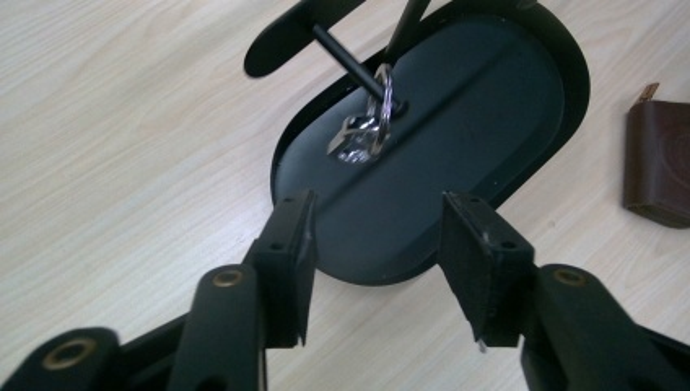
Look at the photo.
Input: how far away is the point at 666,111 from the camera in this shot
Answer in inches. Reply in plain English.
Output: Approximately 12.0 inches.
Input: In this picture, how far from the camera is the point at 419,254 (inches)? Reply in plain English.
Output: Estimated at 11.2 inches.
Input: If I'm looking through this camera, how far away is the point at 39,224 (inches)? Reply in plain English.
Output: Maybe 10.3 inches.
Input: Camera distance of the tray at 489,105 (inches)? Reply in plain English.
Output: Estimated at 12.3 inches.
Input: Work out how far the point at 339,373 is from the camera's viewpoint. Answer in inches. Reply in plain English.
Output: Around 10.4 inches.
